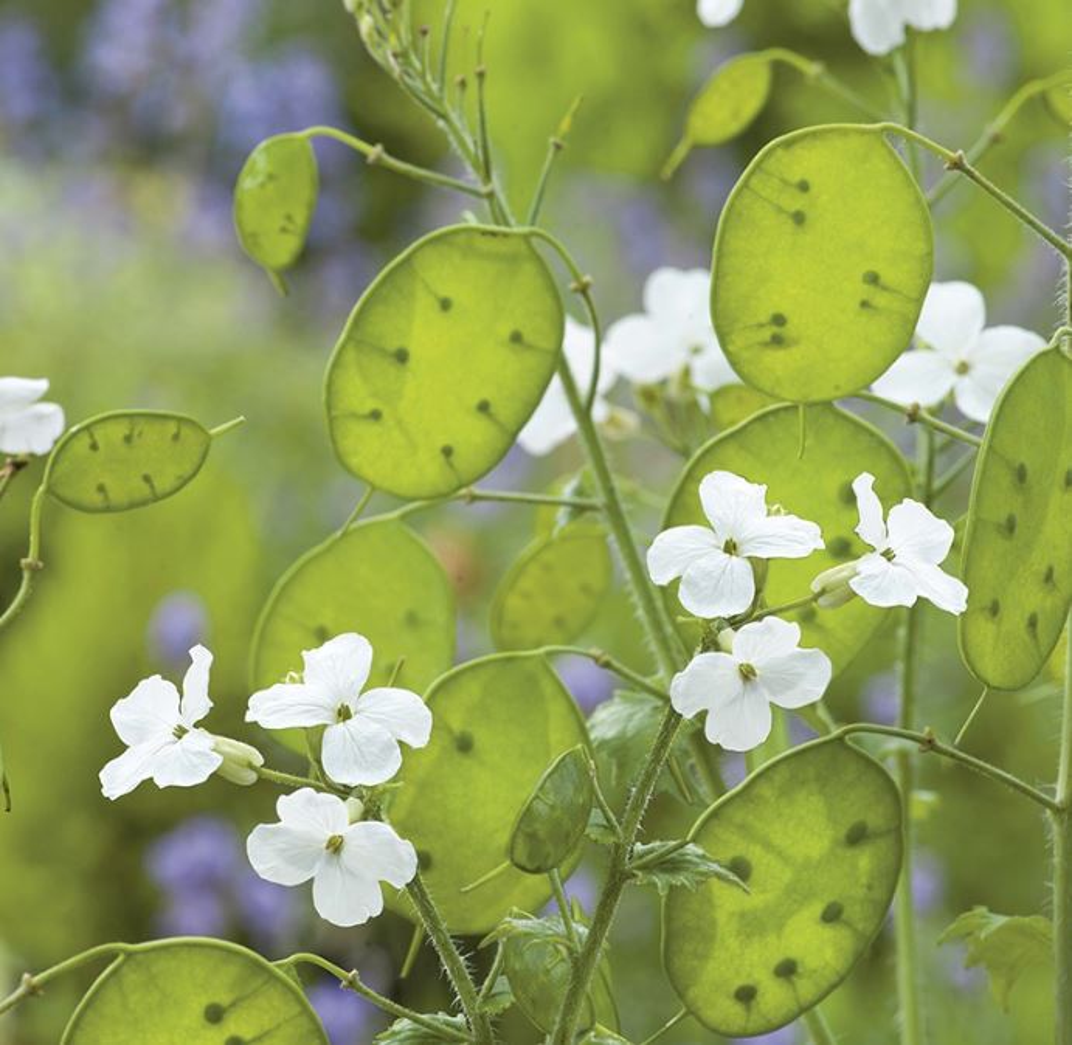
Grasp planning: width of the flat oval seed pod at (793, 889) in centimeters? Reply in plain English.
It measures about 3.3 centimeters.
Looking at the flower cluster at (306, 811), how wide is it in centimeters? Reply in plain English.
Roughly 4.9 centimeters.
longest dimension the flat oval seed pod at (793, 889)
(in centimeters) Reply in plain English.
Maybe 5.0 centimeters.
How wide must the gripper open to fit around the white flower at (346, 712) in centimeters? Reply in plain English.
Maybe 2.4 centimeters.
